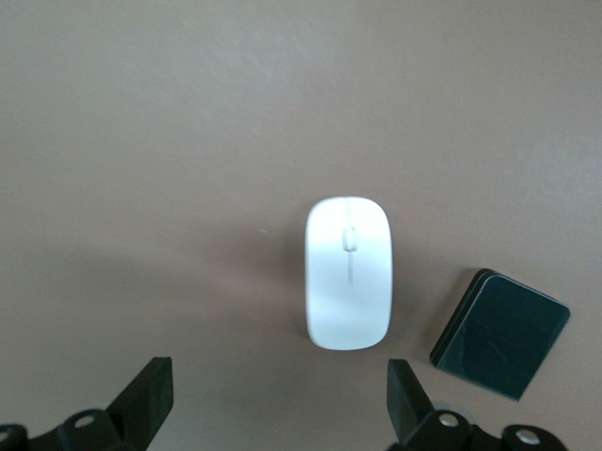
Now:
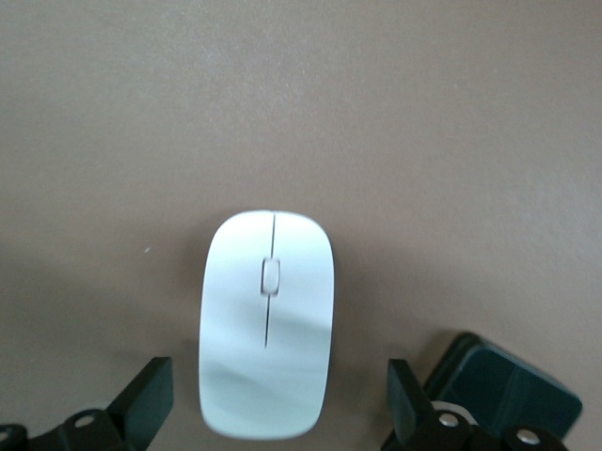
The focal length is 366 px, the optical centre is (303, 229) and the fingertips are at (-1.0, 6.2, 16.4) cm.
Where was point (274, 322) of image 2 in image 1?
[355, 268]
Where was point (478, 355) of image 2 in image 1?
[492, 281]
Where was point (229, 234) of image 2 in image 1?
[319, 214]
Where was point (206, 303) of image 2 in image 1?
[309, 260]
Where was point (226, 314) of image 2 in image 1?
[323, 266]
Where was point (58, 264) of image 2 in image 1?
[206, 244]
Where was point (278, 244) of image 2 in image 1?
[352, 218]
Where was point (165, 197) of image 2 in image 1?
[272, 194]
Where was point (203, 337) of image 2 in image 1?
[309, 282]
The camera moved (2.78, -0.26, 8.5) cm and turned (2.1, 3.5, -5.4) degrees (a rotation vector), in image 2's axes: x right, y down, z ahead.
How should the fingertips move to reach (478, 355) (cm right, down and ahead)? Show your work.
Match in image 1: (492, 281)
Lens distortion: small
With the camera's turn undone = (492, 281) rotated by (-2.1, -3.5, 5.4) degrees = (460, 309)
Parallax in y = 309 - 355 = -46 px
Pixels from centre = 309 - 229 = 80 px
Depth = (focal length * move down - pixels from centre * move ahead) / parallax = (366 * (-0.26) - 80 * 8.5) / (-46) = (-95.16 - 680) / (-46) = -775.16 / (-46) = 16.9 cm
Right of the camera = (x - centre x) * depth / focal length = (478 - 303) * 16.9 / 366 = 8.1 cm
Down from the camera = (y - centre y) * depth / focal length = (355 - 229) * 16.9 / 366 = 5.8 cm
Offset = (right, down, depth) - fingertips = (8.1, 5.8, 16.9) - (-1.0, 6.2, 16.4) = (9.1, -0.4, 0.5) cm
Between the fingers? no
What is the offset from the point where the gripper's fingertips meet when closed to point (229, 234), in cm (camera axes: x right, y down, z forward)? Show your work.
Match in image 1: (319, 214)
Lens distortion: small
With the camera's turn undone = (319, 214) rotated by (-2.1, -3.5, 5.4) degrees = (297, 228)
Parallax in x = 297 - 229 = 68 px
Pixels from centre = 297 - 303 = -6 px
Depth = (focal length * move right - pixels from centre * move ahead) / parallax = (366 * 2.78 - (-6) * 8.5) / 68 = (1017.48 - (-51)) / 68 = 1068.48 / 68 = 15.7 cm
Right of the camera = (x - centre x) * depth / focal length = (229 - 303) * 15.7 / 366 = -3.2 cm
Down from the camera = (y - centre y) * depth / focal length = (234 - 229) * 15.7 / 366 = 0.2 cm
Offset = (right, down, depth) - fingertips = (-3.2, 0.2, 15.7) - (-1.0, 6.2, 16.4) = (-2.2, -6.0, -0.7) cm
Between the fingers? no
